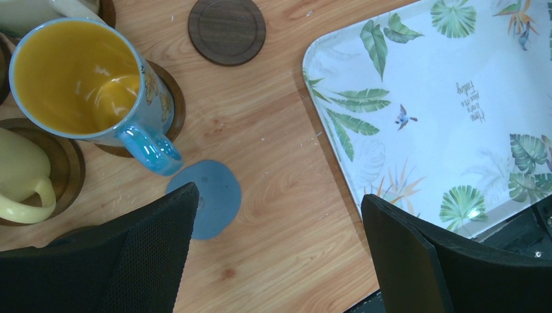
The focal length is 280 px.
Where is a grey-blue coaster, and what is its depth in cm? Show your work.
Position in the image: (215, 180)
Edges: (190, 166), (224, 227)
Apparent size = √((224 − 190)² + (227 − 166)²) = 70 px
Physical size ≈ 8.0 cm
Distance from the camera = focal length × physical size / apparent size = 280 × 8.0 / 70 = 32.0 cm
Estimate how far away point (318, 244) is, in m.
0.345
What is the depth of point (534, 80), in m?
0.398
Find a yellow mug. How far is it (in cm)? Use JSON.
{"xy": [23, 159], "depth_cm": 23.9}
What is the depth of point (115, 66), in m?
0.251
